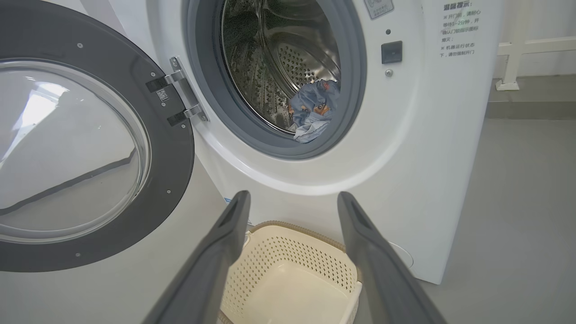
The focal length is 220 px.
<question>Is the cream basket located at x=292, y=275 further away from the camera than the white washing machine located at x=432, y=171? Yes or no?</question>
<answer>yes</answer>
<question>Along the viewing direction, how far away is pixel x=56, y=150? (Unit: centimeters) Round it. Just the number.</question>
<answer>35</answer>
<question>Could you tell me how far apart the white washing machine located at x=432, y=171 and the cream basket located at x=292, y=275 really are? (Unit: centimeters) Round it. Just the number.</question>
<answer>44</answer>
<question>what depth is pixel x=442, y=116 at
(Unit: centimeters) Round it. Just the number.</question>
<answer>25</answer>
<question>Which is at less depth: pixel x=196, y=33 or pixel x=335, y=225?</question>
<answer>pixel x=196, y=33</answer>
<question>Determine the distance from pixel x=196, y=33 to pixel x=107, y=120. (Unit: centimeters) Round it. Just the number.</question>
<answer>22</answer>
